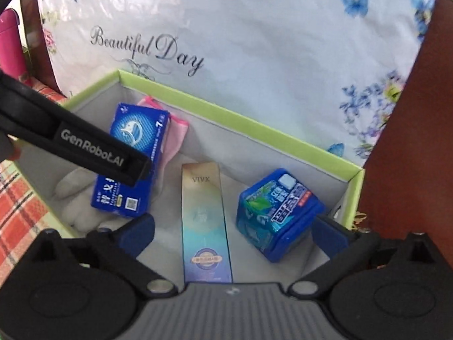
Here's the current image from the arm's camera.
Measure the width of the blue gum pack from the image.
7.0 centimetres

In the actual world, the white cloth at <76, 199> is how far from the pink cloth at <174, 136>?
12.5 centimetres

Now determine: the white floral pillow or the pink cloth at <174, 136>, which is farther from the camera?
the pink cloth

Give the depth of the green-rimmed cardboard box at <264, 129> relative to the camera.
20.1 centimetres

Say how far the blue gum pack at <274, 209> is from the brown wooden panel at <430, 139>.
13.5 centimetres

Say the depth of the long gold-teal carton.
20.4 centimetres

